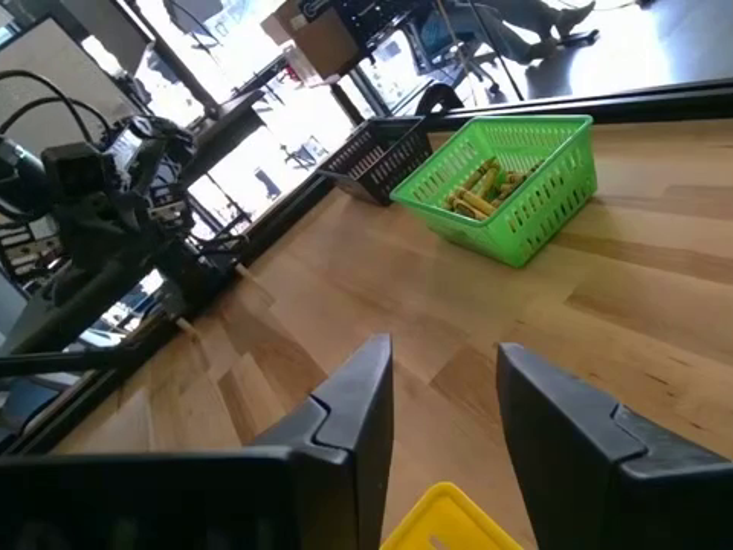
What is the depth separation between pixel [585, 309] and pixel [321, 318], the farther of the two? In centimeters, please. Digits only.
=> 19.8
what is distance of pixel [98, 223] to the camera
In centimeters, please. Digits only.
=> 50.9
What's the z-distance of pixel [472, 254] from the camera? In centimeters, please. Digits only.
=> 40.2
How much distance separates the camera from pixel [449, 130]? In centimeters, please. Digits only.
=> 64.1
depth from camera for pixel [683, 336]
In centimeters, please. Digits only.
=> 23.2
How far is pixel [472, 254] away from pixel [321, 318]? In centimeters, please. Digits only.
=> 16.4
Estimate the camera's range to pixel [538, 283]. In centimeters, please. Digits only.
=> 32.6
